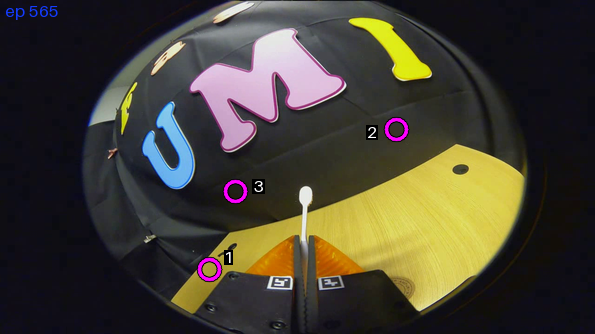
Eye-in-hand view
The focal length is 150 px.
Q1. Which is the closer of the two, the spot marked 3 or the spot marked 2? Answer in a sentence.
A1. The closer one is the spot marked 2.

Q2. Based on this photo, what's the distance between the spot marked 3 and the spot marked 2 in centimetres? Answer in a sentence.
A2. I'd say 52.6 cm.

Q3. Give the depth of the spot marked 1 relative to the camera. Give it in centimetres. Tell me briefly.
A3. About 38.7 cm.

